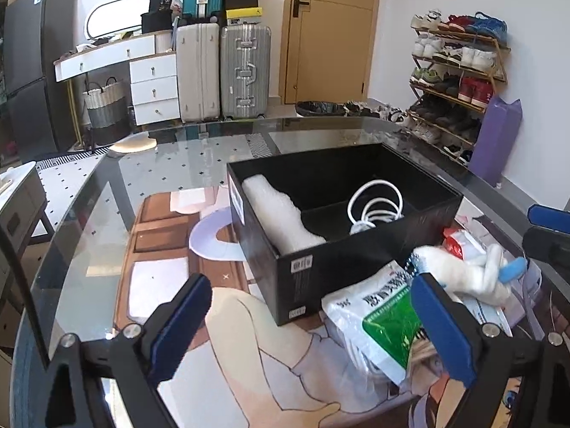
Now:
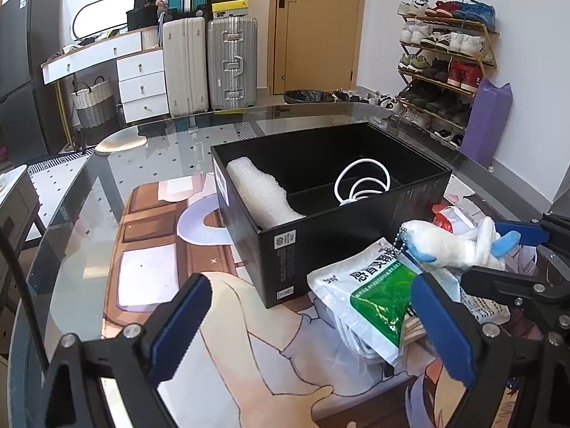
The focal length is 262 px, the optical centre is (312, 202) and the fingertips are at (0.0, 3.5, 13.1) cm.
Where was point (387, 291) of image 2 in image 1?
[397, 315]
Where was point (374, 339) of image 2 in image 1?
[382, 361]
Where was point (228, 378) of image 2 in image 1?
[238, 393]
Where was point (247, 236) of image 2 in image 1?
[261, 254]
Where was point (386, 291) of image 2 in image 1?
[396, 316]
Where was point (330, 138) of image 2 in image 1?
[345, 158]
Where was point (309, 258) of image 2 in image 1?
[323, 281]
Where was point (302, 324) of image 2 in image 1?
[312, 343]
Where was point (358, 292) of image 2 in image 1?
[370, 316]
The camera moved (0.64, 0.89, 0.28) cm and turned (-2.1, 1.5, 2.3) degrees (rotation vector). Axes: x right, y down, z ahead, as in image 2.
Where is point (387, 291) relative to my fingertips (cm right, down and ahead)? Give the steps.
Match in image 1: (397, 315)
Lens distortion: too large to triangulate
Depth by eye ≈ 13.8 cm
Right of the camera ≈ 4.3 cm
Down from the camera ≈ 5.1 cm
Offset = (right, down, depth) - fingertips = (4.3, 5.1, 13.8) - (0.0, 3.5, 13.1) = (4.3, 1.6, 0.7) cm
If I closed now, would that point be between the fingertips? maybe
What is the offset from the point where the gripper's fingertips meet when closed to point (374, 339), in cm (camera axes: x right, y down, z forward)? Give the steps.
Match in image 1: (382, 361)
Lens distortion: too large to triangulate
Depth by eye ≈ 12.1 cm
Right of the camera ≈ 3.2 cm
Down from the camera ≈ 7.2 cm
Offset = (right, down, depth) - fingertips = (3.2, 7.2, 12.1) - (0.0, 3.5, 13.1) = (3.2, 3.7, -1.0) cm
If I closed now, would that point be between the fingertips? no
